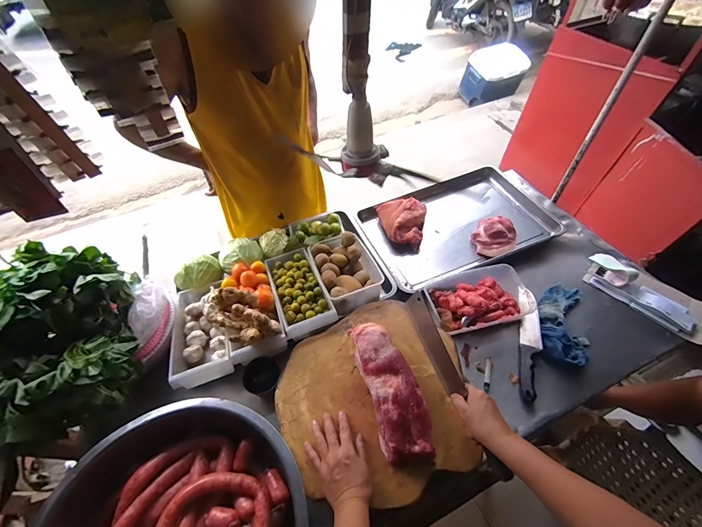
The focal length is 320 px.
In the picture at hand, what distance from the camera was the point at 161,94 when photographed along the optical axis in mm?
486

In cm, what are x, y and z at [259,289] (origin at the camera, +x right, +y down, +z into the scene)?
(-23.7, 6.6, 81.9)

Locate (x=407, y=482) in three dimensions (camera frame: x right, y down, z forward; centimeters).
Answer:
(10.1, 38.9, 56.4)

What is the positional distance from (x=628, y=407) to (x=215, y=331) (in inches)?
49.26

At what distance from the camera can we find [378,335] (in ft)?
2.329

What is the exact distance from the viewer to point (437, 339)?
2.148 feet

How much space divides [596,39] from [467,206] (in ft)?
3.404

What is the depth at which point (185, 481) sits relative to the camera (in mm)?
612

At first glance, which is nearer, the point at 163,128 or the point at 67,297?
the point at 163,128

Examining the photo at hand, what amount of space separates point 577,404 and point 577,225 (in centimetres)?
60.1

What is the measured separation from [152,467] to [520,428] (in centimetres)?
76.4

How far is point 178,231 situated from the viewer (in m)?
2.256

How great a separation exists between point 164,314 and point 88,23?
0.588 meters

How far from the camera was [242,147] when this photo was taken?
2.836ft

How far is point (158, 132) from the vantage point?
1.680ft

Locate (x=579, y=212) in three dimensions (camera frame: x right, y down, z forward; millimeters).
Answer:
(1166, -261, 1625)

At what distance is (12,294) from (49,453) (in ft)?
1.171

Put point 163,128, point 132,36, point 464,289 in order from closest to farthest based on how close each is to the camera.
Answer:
point 132,36 < point 163,128 < point 464,289

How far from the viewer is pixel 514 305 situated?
2.766 ft

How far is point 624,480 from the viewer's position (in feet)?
2.793

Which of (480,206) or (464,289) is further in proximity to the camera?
(480,206)

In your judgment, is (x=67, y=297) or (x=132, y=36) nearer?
(x=132, y=36)

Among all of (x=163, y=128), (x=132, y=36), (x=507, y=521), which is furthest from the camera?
(x=507, y=521)
